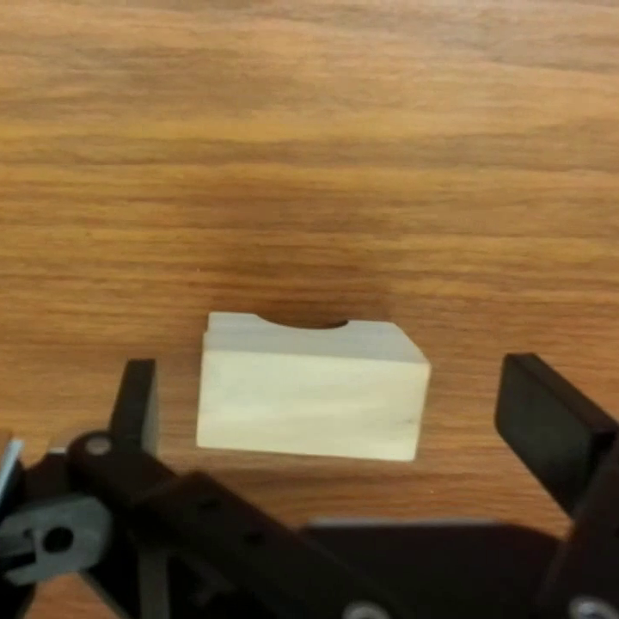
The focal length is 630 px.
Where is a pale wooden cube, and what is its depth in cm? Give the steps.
Location: (314, 392)
Endpoints: (201, 378), (425, 393)
Size in pixels = sqrt((425 - 201)^2 + (393 - 378)^2) = 225 px
Actual size: about 6.1 cm
Distance from the camera = focal length * actual size / size in pixels = 630 * 6.1 / 225 = 17.1 cm
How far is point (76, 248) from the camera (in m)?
0.210
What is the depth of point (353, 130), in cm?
20.0
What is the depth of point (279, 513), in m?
0.239
